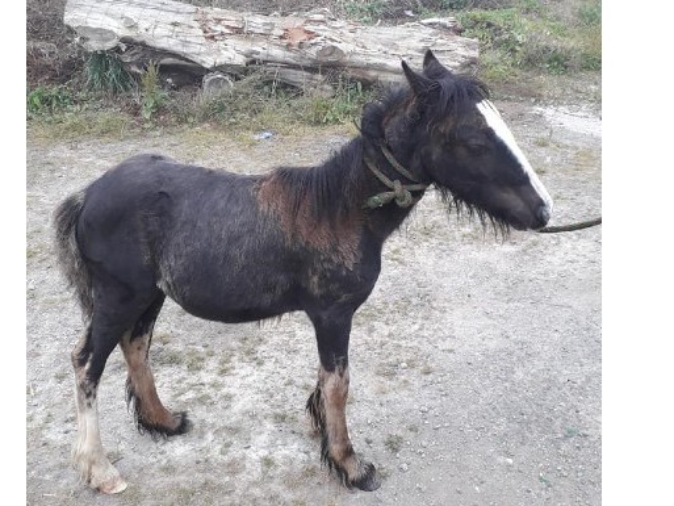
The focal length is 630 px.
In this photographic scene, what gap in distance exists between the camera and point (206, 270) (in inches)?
121

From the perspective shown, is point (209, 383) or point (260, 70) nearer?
point (209, 383)

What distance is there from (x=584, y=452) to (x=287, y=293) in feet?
6.75

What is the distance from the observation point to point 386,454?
376cm

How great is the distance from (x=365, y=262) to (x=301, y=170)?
58cm

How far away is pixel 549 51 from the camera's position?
11.3m

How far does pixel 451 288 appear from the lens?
5497mm

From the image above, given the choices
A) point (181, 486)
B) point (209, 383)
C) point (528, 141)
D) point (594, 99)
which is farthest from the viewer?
point (594, 99)

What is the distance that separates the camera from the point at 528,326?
503cm

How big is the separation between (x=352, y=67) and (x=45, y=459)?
7051mm

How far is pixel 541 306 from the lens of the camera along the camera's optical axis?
5.29m

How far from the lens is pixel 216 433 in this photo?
3835 millimetres

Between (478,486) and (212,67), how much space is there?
7.25m

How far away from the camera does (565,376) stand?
14.6ft

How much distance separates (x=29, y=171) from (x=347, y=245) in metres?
5.87

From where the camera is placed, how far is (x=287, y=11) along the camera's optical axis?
12.1 m

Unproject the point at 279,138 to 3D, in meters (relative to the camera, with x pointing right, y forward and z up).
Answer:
(-0.77, 8.39, 1.52)

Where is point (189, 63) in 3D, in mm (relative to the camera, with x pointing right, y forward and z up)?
(-2141, 9139, 2752)

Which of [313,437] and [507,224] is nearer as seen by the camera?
[507,224]

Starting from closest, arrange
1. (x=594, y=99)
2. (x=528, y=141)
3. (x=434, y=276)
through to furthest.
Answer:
(x=434, y=276)
(x=528, y=141)
(x=594, y=99)

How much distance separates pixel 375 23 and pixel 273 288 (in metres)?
10.4

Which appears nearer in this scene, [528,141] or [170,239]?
[170,239]

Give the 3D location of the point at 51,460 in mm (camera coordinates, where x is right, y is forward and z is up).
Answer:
(-1641, 3587, -1195)
